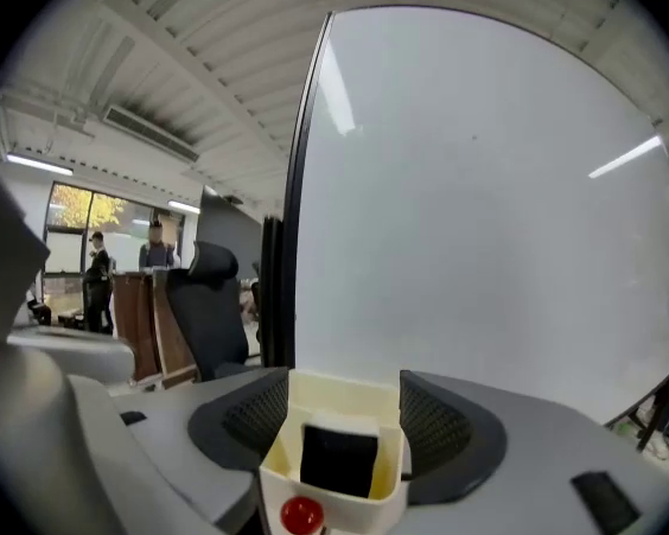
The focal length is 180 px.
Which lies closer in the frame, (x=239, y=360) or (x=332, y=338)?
(x=332, y=338)

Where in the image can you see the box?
(335, 497)

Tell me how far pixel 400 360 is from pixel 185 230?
5.76 meters

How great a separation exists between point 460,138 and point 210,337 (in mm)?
958

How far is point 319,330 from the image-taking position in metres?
0.18

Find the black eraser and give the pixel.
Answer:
(339, 458)

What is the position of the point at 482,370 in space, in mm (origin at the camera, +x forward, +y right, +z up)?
(135, 153, -107)

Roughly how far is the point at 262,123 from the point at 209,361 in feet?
10.32

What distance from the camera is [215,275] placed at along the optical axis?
0.78 m

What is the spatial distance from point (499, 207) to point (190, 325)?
90.0 centimetres

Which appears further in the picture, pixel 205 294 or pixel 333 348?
pixel 205 294

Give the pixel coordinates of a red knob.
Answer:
(300, 517)

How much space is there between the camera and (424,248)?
161mm

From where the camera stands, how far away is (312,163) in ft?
0.64

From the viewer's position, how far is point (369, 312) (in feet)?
0.57

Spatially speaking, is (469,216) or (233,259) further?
(233,259)

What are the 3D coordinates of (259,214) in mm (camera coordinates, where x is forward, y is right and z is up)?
(4434, -1964, 1395)

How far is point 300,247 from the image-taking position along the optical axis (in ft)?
0.64

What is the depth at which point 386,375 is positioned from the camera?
0.536ft

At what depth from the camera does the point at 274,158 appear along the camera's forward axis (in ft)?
10.29
